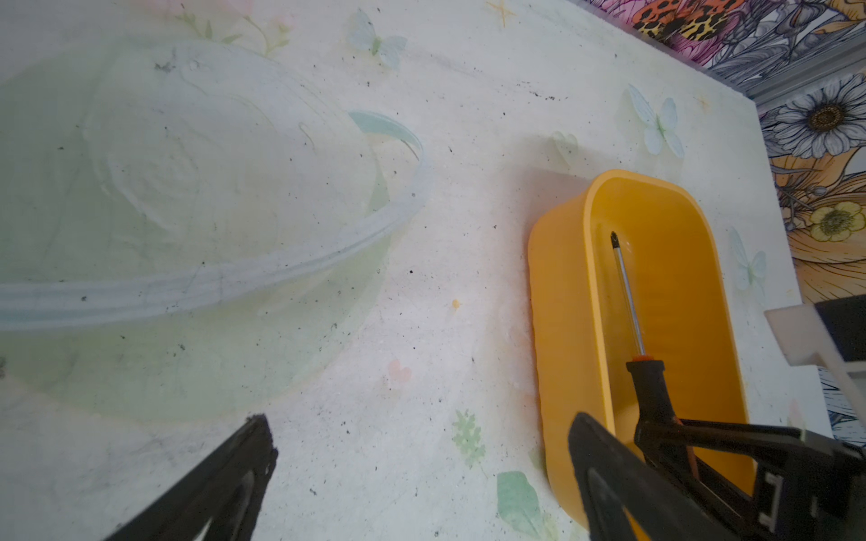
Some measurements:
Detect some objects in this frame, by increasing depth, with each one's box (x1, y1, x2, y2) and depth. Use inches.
clear plastic lid: [0, 37, 426, 330], 6.1 in
yellow plastic container: [528, 170, 754, 525], 7.4 in

